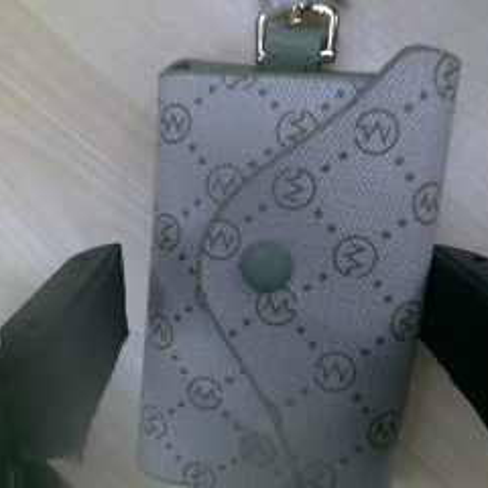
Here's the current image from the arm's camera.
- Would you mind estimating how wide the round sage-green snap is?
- 0.010 meters
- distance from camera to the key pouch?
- 0.089 meters
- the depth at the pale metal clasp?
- 0.099 meters
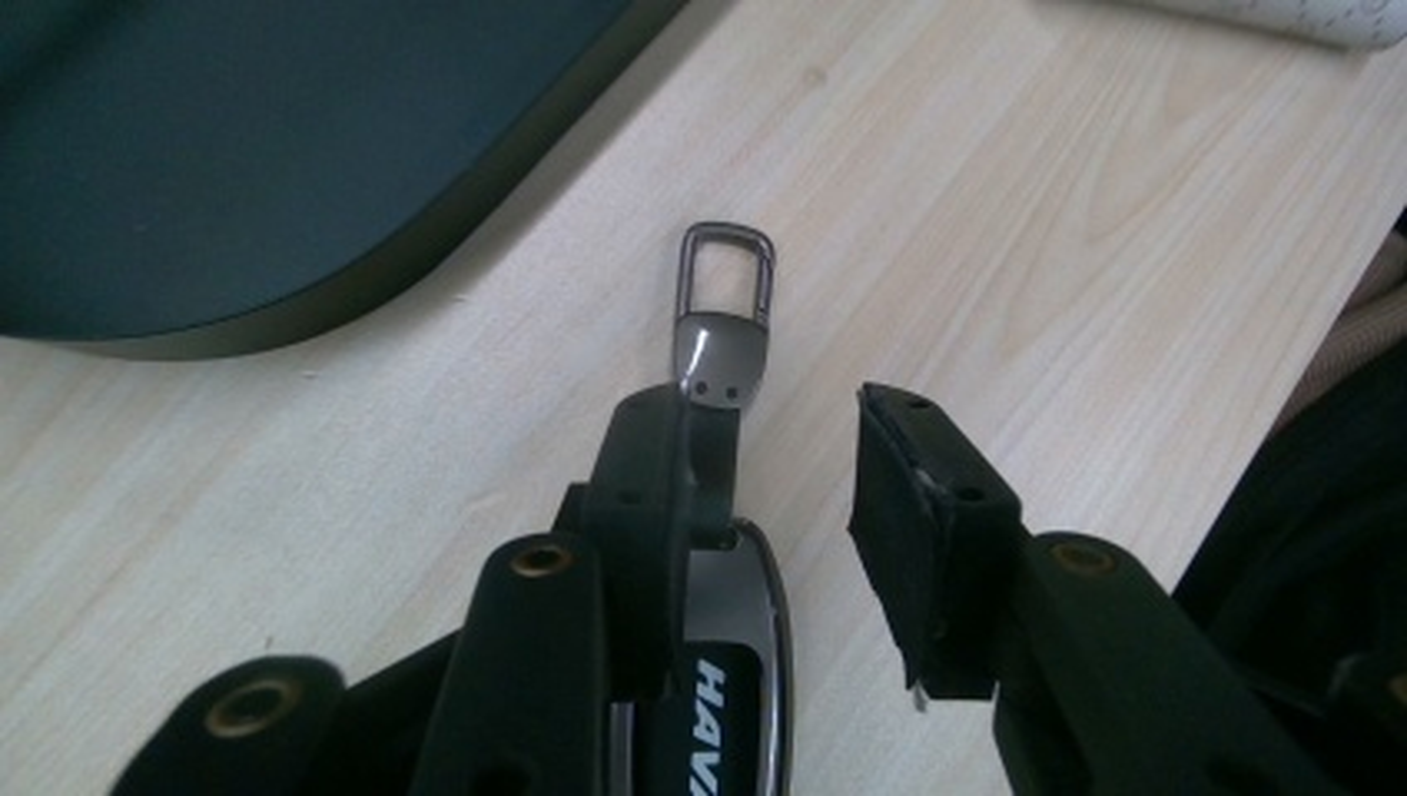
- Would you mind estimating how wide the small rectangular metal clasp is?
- 0.020 meters
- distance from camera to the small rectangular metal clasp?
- 0.165 meters
